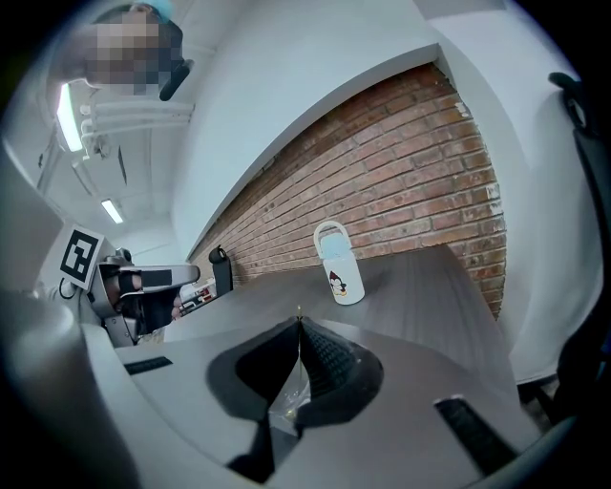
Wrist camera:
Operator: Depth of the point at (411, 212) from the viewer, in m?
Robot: 0.469 m.
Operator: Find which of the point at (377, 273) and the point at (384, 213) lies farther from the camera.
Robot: The point at (384, 213).
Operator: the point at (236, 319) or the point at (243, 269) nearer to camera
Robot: The point at (236, 319).
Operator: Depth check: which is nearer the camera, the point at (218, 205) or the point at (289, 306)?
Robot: The point at (289, 306).
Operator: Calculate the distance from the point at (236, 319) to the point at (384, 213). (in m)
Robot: 0.711 m.
